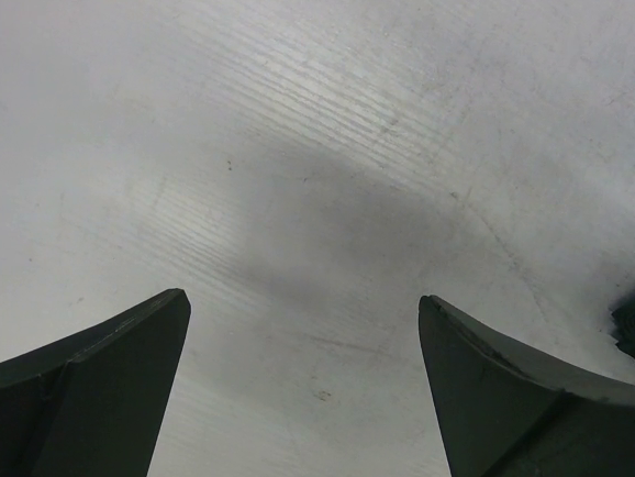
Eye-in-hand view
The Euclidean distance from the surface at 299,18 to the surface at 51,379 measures 0.185 m.
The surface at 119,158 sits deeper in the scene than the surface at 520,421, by 0.141 m.
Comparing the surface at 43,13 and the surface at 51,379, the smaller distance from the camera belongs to the surface at 51,379.
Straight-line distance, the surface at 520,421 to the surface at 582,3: 0.209 m.
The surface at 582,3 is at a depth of 0.202 m.
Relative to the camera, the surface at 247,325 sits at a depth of 0.233 m.
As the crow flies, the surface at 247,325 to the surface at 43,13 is 0.179 m.
